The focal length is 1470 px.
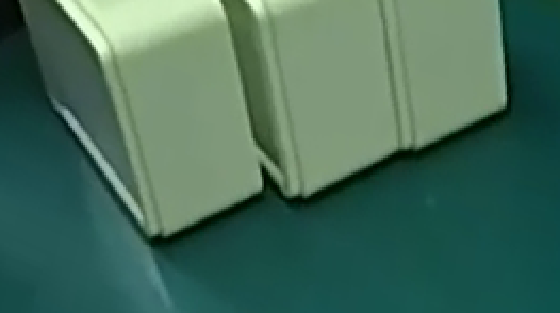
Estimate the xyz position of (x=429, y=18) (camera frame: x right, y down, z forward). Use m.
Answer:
(0.062, -0.058, 0.613)

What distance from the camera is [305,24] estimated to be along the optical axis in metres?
0.590

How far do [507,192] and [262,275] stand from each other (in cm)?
11.0

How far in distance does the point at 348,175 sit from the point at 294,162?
2.9 centimetres

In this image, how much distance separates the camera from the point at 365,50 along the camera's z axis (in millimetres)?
610

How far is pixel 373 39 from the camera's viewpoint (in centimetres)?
60.7

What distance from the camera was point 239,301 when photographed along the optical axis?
2.043 ft

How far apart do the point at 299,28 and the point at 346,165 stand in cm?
7.5

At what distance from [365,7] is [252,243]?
116mm

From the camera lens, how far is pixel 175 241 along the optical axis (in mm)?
643

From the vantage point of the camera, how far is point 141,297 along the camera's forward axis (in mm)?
646

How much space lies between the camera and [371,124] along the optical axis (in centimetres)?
63.0

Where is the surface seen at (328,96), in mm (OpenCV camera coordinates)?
(20, -25, 615)

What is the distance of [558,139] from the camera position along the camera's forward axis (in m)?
0.643

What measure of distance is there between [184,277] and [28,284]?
0.087 metres

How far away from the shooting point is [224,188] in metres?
0.631

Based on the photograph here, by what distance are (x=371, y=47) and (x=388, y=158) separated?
0.061 metres

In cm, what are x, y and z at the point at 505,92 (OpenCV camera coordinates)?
(10.0, -2.8, 65.4)
